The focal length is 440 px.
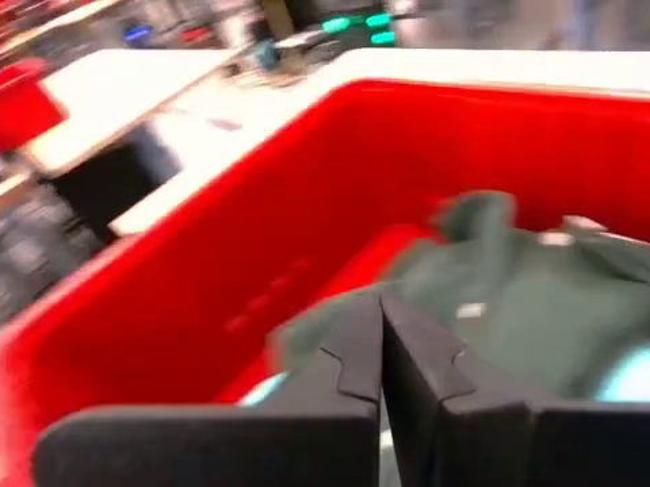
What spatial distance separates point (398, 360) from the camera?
0.254 feet

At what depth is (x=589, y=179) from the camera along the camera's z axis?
1.019 ft

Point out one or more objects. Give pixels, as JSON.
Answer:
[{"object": "green garment", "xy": [532, 291]}]

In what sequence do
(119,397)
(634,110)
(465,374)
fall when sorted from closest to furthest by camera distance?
(465,374), (634,110), (119,397)

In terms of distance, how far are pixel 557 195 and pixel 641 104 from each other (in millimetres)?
86

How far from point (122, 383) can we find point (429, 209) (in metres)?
0.33

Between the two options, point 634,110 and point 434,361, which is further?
point 634,110

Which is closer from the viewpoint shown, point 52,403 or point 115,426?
point 115,426

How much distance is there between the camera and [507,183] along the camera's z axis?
0.36 meters

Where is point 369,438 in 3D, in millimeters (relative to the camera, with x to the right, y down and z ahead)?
(4, 16, 35)

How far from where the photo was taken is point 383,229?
527 millimetres

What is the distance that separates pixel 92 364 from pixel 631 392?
37.1cm

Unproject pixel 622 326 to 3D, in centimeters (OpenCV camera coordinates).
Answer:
(16.5, 4.6, 24.0)

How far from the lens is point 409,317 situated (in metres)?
0.09

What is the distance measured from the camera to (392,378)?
0.272ft

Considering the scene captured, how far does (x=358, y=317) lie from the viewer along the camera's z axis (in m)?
0.09

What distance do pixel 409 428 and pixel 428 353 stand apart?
0.044ft

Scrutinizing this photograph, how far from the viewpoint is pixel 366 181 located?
1.621 ft
